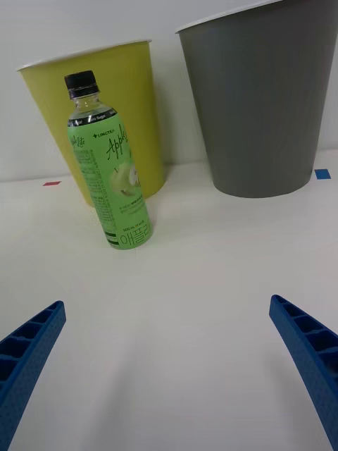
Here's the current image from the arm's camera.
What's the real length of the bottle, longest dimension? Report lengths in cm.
20.4 centimetres
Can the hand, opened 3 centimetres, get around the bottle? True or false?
false
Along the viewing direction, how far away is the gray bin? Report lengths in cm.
32.4 centimetres
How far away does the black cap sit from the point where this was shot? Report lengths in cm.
27.3 centimetres
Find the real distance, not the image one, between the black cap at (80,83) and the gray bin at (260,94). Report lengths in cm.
20.3 centimetres
